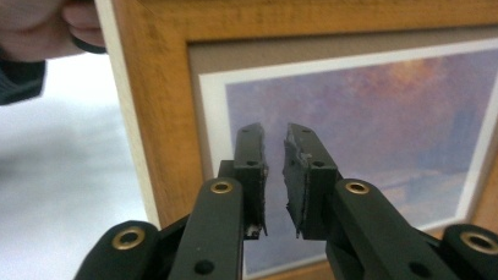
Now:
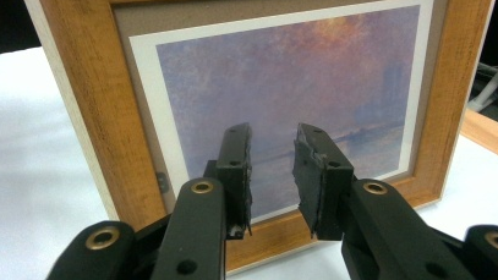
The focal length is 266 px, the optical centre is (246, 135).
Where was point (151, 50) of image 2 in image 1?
[220, 89]
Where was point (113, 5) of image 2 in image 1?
[188, 44]
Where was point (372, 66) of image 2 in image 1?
[445, 111]
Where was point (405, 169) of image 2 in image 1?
[462, 217]
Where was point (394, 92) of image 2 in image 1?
[461, 137]
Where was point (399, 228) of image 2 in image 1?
on the gripper
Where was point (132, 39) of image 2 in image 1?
[203, 78]
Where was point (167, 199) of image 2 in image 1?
hidden
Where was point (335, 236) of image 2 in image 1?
on the gripper
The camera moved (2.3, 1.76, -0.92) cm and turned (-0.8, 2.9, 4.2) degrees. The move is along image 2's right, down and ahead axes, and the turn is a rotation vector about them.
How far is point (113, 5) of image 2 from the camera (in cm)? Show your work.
Match in image 1: (188, 44)
Lens distortion: small
With the camera's turn undone = (188, 44) rotated by (0.8, -2.9, -4.2) degrees = (167, 44)
Shift in x = 167 − 113 = 54 px
Pixels from centre = 167 − 246 = -79 px
Depth = (focal length × move right − pixels from centre × move ahead) / shift = (266 × 2.3 − (-79) × (-0.92)) / 54 = (611.8 − 72.68) / 54 = 539.12 / 54 = 10.0 cm
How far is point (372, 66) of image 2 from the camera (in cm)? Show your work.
Match in image 1: (445, 111)
Lens distortion: small
With the camera's turn undone = (445, 111) rotated by (0.8, -2.9, -4.2) degrees = (423, 95)
Shift in x = 423 − 372 = 51 px
Pixels from centre = 423 − 246 = 177 px
Depth = (focal length × move right − pixels from centre × move ahead) / shift = (266 × 2.3 − 177 × (-0.92)) / 51 = (611.8 − (-162.84)) / 51 = 774.64 / 51 = 15.2 cm
